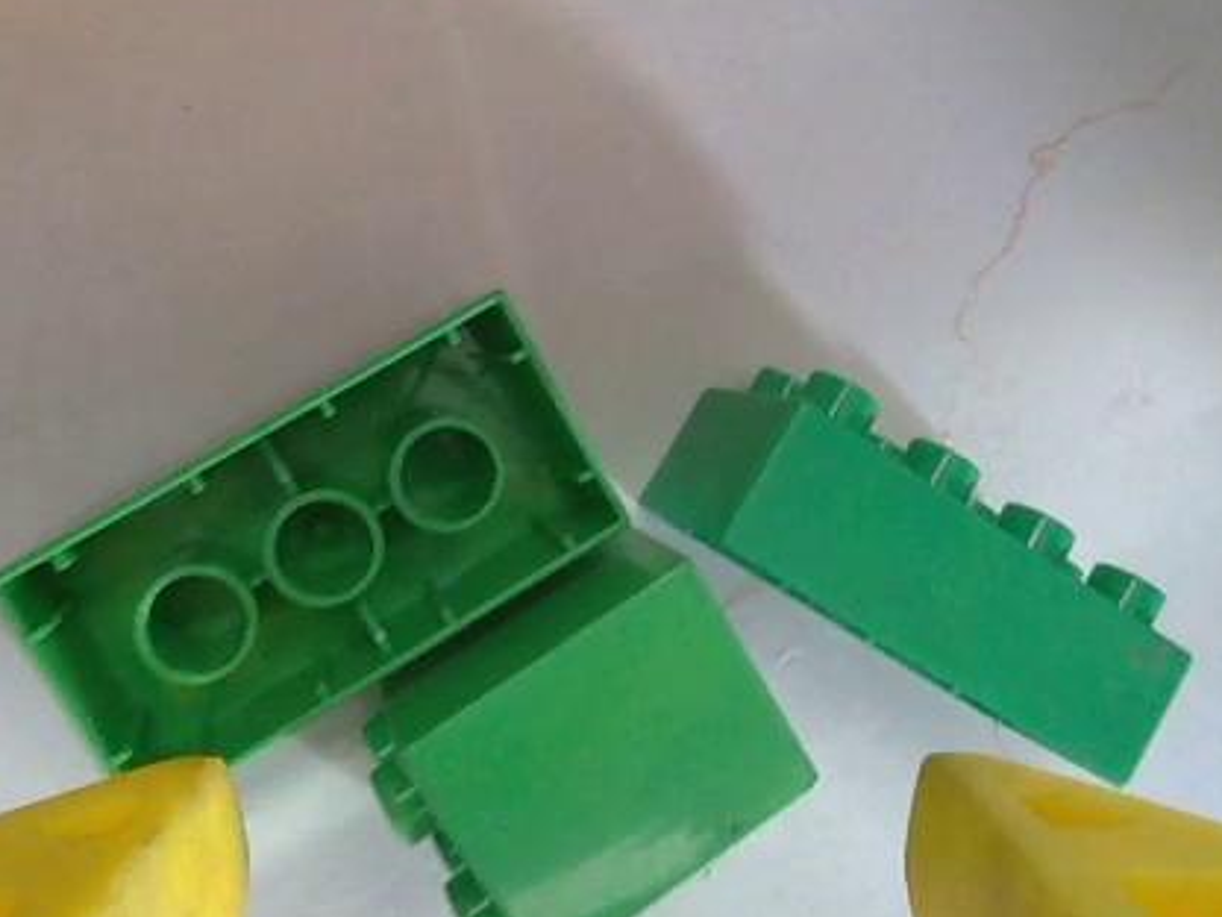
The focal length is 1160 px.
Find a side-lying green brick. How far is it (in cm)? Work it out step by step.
Location: (600, 786)
Opposite edges: (438, 848), (743, 647)
Size in pixels = √((743 − 438)² + (848 − 647)²) = 365 px
Real size ≈ 4.0 cm
Distance = focal length × real size ÷ size in pixels = 1160 × 4.0 ÷ 365 = 12.7 cm
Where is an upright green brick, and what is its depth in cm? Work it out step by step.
Location: (923, 595)
Opposite edges: (690, 412), (1171, 701)
Size in pixels = √((1171 − 690)² + (701 − 412)²) = 561 px
Real size ≈ 7.0 cm
Distance = focal length × real size ÷ size in pixels = 1160 × 7.0 ÷ 561 = 14.5 cm
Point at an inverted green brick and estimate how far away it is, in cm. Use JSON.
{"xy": [306, 565], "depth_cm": 13.1}
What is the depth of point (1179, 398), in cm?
17.7
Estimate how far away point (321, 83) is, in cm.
14.7
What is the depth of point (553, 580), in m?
0.139
